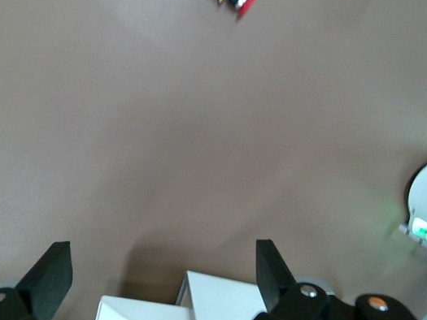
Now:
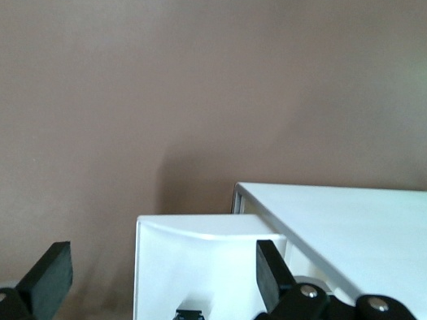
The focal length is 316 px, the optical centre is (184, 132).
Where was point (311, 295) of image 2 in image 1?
on the gripper
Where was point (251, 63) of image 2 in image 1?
[213, 188]
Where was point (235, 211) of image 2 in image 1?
[180, 291]
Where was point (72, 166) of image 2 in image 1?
[65, 240]
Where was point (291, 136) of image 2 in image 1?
[235, 243]
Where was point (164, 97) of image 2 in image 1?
[142, 203]
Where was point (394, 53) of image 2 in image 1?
[328, 193]
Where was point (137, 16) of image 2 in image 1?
[132, 144]
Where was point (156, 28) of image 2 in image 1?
[144, 154]
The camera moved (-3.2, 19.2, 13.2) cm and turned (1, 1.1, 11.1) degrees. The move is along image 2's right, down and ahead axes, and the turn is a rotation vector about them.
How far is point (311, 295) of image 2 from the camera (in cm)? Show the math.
In image 1: it moves with the camera, so can't triangulate
Depth: about 10.2 cm
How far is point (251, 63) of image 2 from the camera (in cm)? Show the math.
In image 1: (213, 188)
Lens distortion: small
Corrected for the turn = (213, 188) rotated by (-1, -1.1, -11.1) degrees = (218, 187)
Shift in y = 187 - 63 = 124 px
Pixels from centre = 187 - 132 = 55 px
Depth = (focal length * move down - pixels from centre * move ahead) / shift = (316 * 19.2 - 55 * 13.2) / 124 = (6067.2 - 726) / 124 = 5341.2 / 124 = 43.1 cm
